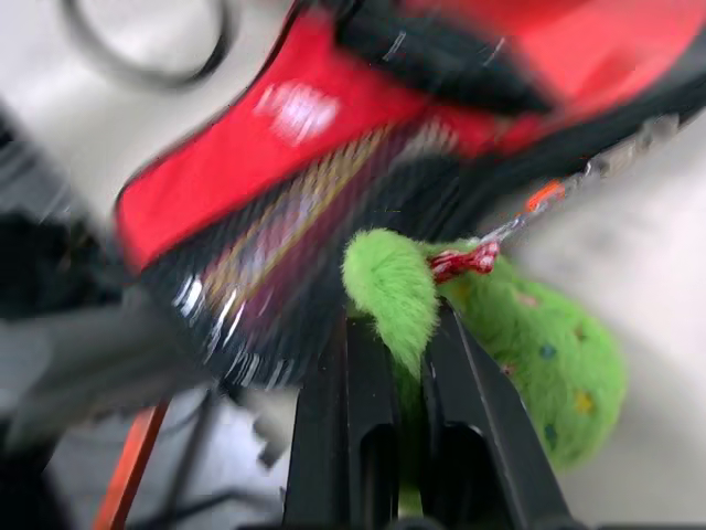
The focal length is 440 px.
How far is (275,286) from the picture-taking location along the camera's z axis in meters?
0.132

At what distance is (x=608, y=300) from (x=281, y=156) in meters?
0.118

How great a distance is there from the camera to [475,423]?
60 millimetres

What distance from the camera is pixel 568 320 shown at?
102 mm

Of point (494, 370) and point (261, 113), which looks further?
point (261, 113)

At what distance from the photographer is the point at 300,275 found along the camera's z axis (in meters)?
0.132

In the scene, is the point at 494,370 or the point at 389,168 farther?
the point at 389,168

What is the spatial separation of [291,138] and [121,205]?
71 millimetres

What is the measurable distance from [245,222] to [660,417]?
0.139m

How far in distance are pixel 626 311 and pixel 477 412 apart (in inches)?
3.90

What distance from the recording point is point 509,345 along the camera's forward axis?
10.0 cm

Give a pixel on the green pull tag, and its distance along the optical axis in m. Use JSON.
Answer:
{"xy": [485, 320], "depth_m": 0.103}

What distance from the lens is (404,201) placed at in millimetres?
137

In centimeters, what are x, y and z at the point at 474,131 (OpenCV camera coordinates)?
(4.2, -4.6, 14.6)

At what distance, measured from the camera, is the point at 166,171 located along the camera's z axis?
16.6cm

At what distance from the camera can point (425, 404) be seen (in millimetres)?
66

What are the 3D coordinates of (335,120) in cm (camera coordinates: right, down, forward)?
(-0.6, -5.1, 15.0)

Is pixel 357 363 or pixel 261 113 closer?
pixel 357 363
